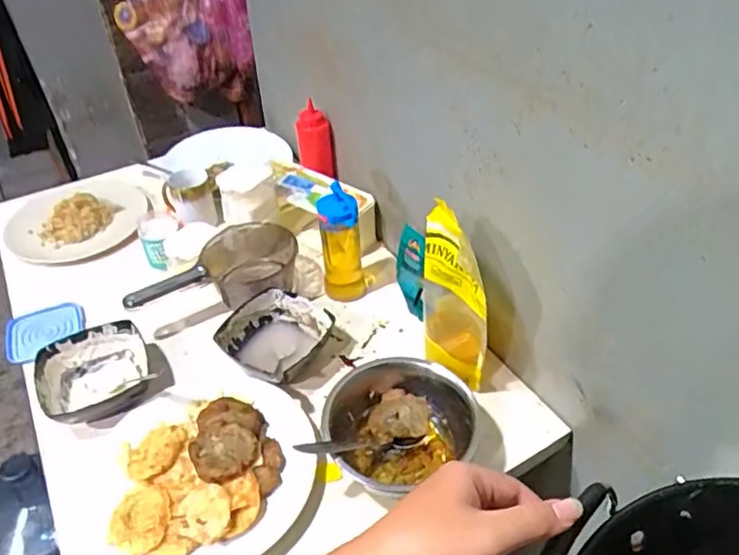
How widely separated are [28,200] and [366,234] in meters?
0.681

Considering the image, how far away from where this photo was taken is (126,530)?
0.654 m

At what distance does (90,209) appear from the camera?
1107mm

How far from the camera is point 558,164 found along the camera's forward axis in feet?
2.021

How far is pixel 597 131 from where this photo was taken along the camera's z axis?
54.8cm

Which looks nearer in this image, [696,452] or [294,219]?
[696,452]

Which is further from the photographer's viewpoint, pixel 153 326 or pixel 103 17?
pixel 103 17

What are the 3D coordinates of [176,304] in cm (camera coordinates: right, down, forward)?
(-29.4, 4.1, 89.3)

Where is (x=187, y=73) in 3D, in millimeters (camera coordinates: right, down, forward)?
(-597, -668, 1922)

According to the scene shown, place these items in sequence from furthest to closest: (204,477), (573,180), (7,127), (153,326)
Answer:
(7,127) → (153,326) → (204,477) → (573,180)

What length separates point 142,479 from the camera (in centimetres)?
69.4

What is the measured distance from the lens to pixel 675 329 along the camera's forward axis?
0.549m

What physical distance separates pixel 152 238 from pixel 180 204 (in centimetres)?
9.6

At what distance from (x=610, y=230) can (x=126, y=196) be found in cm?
91.7

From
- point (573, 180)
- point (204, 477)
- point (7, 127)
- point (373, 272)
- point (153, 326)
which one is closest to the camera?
point (573, 180)

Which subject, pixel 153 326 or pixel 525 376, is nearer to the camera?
pixel 525 376

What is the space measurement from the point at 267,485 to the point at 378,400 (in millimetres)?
177

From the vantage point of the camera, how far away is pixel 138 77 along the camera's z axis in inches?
82.22

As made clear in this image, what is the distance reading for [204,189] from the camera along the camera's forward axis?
3.420 feet

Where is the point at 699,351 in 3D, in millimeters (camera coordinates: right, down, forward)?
(300, 67, 533)

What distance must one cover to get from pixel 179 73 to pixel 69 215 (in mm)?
959

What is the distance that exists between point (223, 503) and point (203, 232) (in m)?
0.481

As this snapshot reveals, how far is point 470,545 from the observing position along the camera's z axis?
12.64 inches
